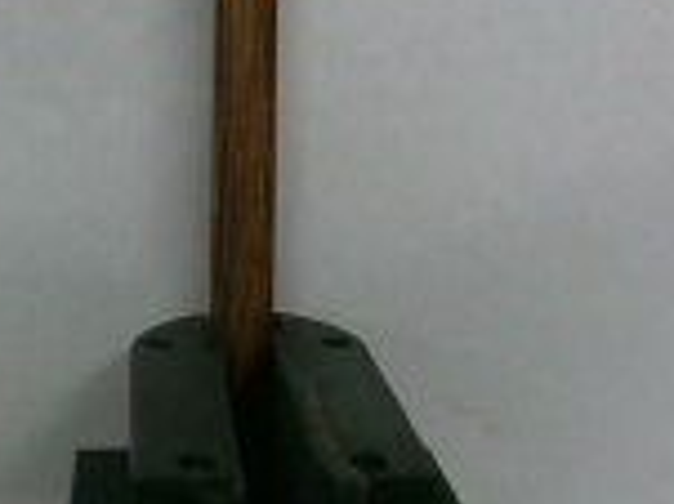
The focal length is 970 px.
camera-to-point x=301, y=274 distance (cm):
10.8
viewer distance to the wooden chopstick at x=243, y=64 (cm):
10.5
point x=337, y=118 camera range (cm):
11.0
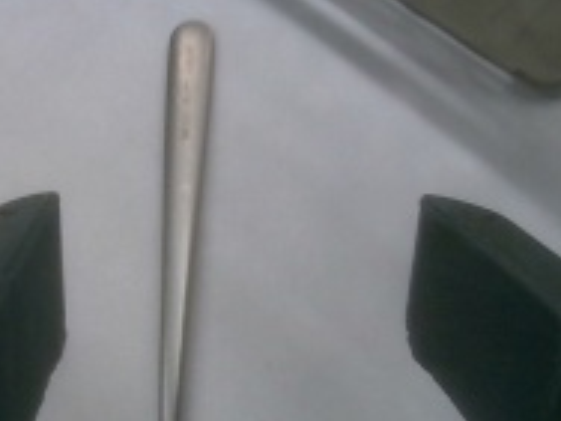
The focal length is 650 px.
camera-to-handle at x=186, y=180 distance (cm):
17.8
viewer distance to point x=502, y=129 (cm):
18.2
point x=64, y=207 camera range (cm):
17.7
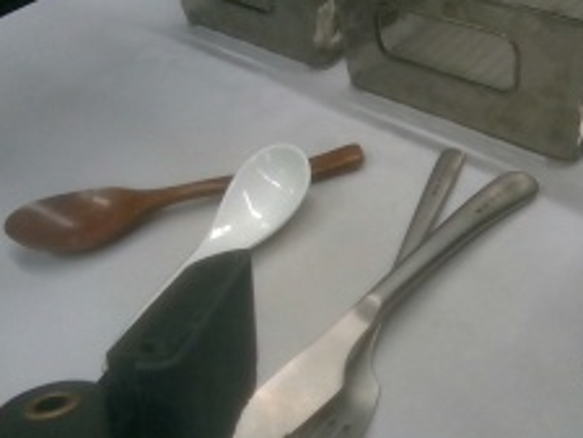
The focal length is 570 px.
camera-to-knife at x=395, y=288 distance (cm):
22.8
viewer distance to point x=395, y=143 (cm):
30.6
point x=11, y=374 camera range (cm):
25.8
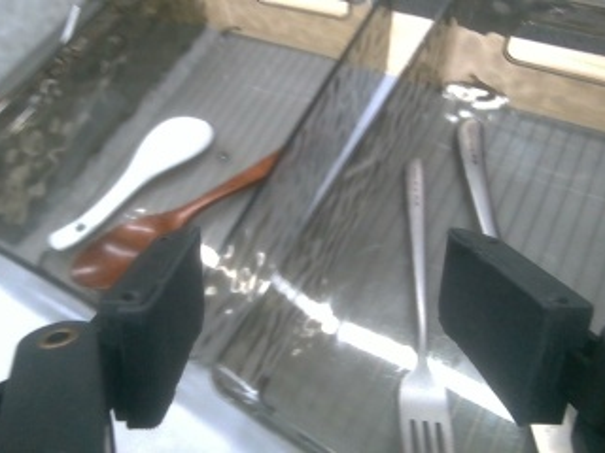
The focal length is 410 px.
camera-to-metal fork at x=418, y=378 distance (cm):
21.2
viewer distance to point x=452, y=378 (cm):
21.0
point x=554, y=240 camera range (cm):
24.1
